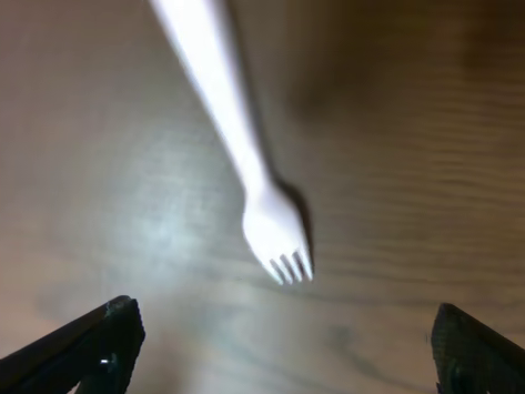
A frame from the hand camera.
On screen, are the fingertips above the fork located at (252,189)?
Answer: No
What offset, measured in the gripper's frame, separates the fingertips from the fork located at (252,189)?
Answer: Left: 14 millimetres, then up: 5 millimetres, then forward: 83 millimetres
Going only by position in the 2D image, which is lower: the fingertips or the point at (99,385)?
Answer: The point at (99,385)
